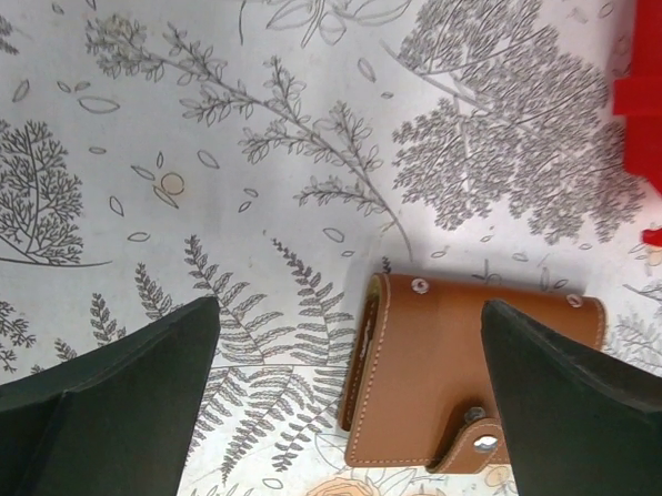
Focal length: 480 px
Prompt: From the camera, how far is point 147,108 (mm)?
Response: 154 millimetres

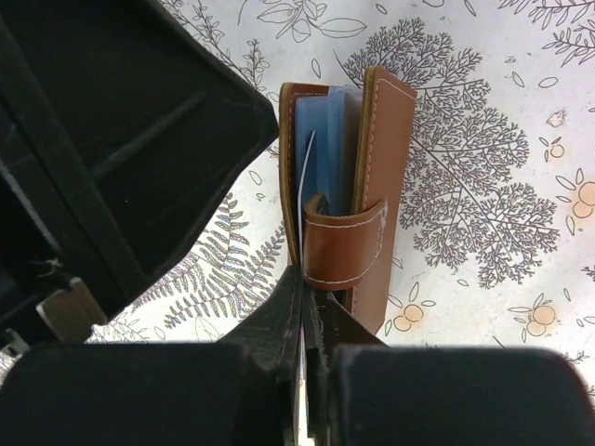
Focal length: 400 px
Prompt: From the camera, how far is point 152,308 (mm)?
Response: 231 millimetres

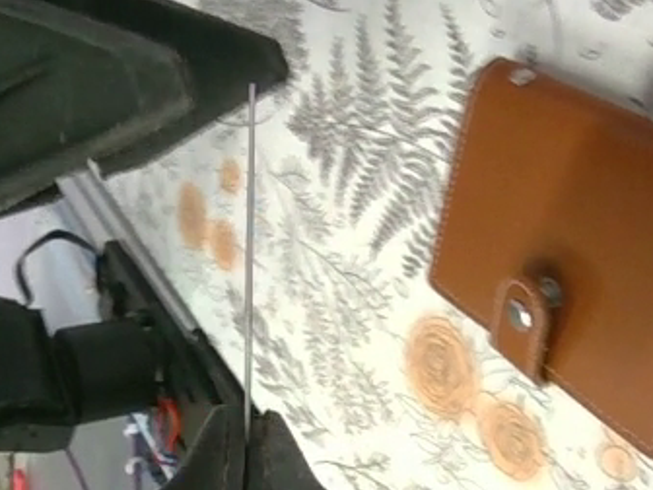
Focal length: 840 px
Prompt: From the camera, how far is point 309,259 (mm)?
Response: 388 millimetres

